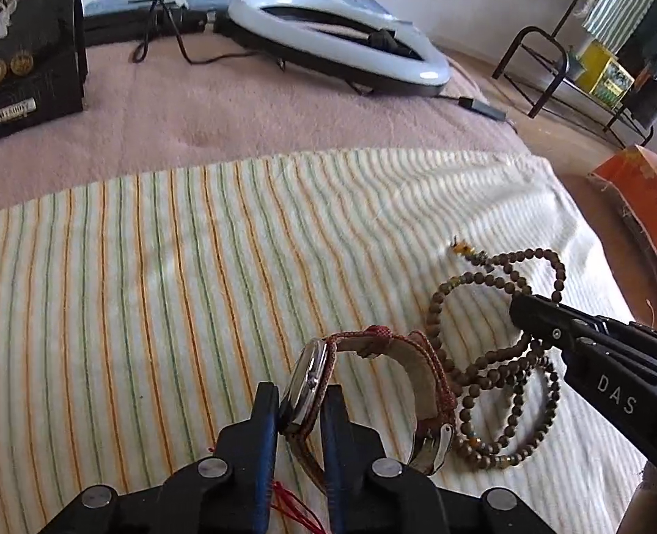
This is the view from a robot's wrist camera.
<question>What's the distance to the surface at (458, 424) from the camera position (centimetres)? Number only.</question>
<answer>16.5</answer>
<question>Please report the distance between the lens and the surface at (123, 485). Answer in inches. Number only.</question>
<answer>4.2</answer>
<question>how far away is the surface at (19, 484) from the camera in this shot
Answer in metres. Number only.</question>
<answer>0.090</answer>
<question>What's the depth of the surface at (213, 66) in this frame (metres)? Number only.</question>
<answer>0.281</answer>
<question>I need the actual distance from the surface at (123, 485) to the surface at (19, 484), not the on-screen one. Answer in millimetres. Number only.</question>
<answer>47</answer>
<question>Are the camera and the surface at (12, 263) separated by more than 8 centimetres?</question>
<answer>yes</answer>
